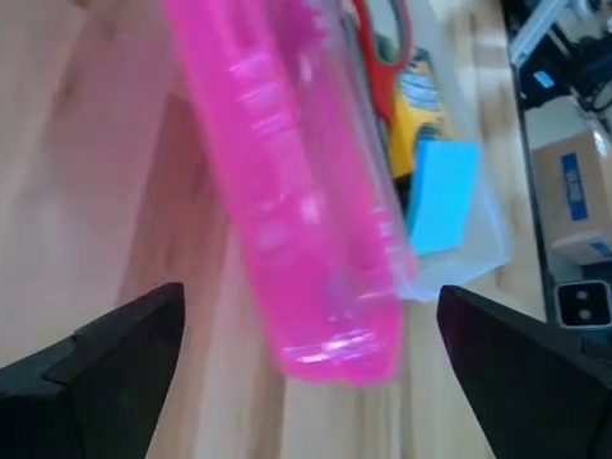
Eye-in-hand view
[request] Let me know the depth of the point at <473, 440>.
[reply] 28.7 cm.
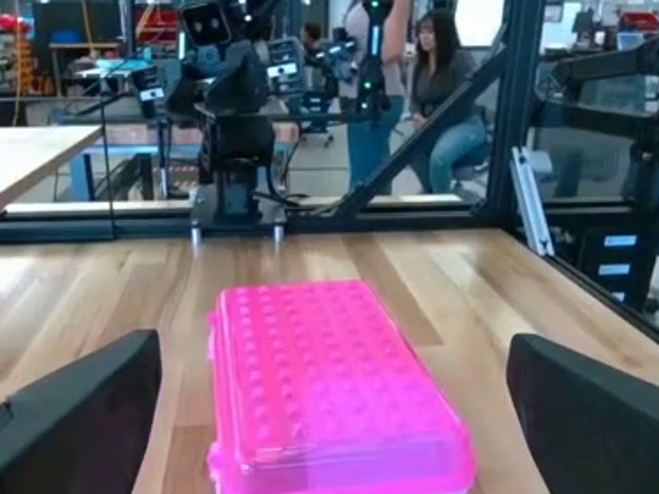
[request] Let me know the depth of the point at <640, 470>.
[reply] 7.5 cm.
